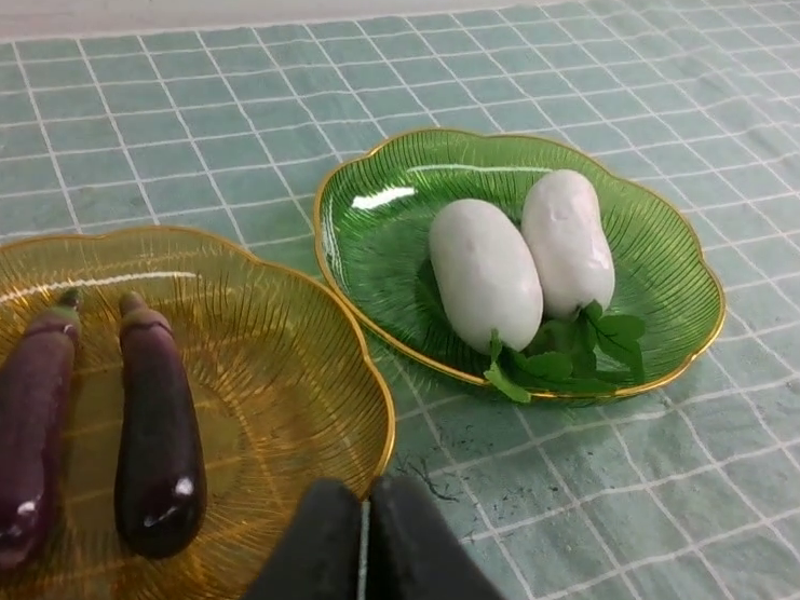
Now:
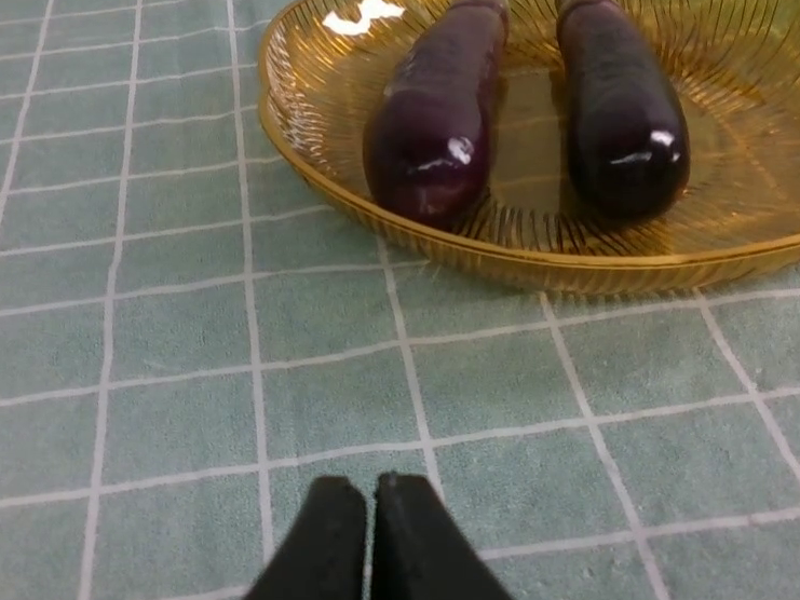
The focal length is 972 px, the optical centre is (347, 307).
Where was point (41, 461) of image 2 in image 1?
out of view
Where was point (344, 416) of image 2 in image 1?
out of view
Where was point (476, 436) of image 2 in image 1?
out of view
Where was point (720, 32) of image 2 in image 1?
[250, 326]
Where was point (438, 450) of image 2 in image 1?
out of view
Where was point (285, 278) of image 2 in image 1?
out of view
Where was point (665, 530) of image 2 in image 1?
out of view
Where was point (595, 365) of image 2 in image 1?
out of view
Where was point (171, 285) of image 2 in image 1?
out of view
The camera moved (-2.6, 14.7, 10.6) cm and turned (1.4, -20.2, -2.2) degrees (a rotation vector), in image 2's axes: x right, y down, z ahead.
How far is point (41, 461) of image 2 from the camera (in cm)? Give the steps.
Same point in image 1: out of view, so can't triangulate
Estimated depth ≈ 28.6 cm
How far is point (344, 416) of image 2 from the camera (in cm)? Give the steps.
Same point in image 1: out of view, so can't triangulate
Estimated depth ≈ 28.9 cm
